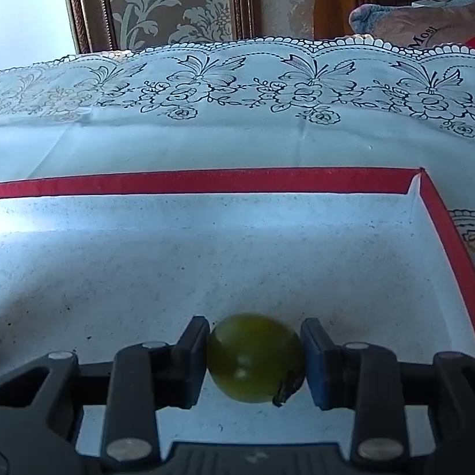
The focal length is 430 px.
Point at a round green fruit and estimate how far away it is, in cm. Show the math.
Position in the image: (255, 357)
Opposite edges: (252, 403), (260, 314)
Apparent size = sqrt((260 - 252)^2 + (403 - 314)^2) = 89 px
Physical size ≈ 2.8 cm
Distance = focal length * physical size / apparent size = 430 * 2.8 / 89 = 13.5 cm
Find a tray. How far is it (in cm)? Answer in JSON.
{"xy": [176, 184], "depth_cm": 22.6}
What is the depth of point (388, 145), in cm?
29.8
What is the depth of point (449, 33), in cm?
85.6
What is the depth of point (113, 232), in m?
0.235
